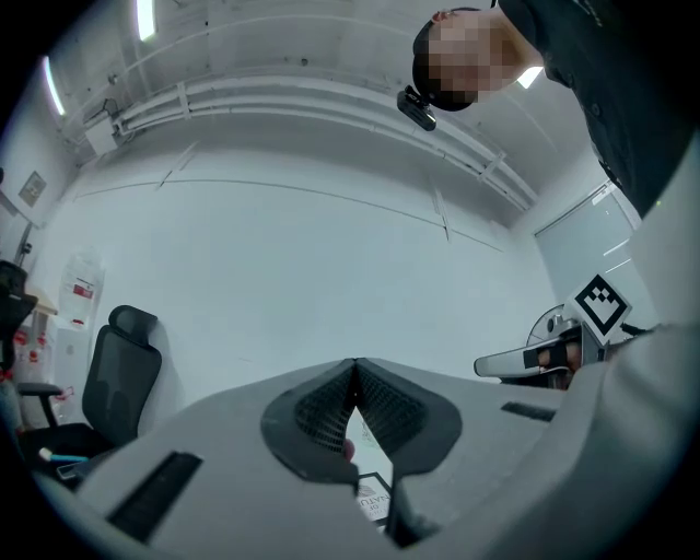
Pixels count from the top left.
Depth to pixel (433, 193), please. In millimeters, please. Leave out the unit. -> 1506
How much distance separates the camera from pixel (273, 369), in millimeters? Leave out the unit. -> 663
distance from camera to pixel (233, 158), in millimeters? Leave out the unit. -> 1074
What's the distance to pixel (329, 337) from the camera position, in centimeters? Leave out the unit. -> 77.9
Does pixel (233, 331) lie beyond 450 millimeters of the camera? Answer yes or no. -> Yes
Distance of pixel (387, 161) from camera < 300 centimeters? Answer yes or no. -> Yes
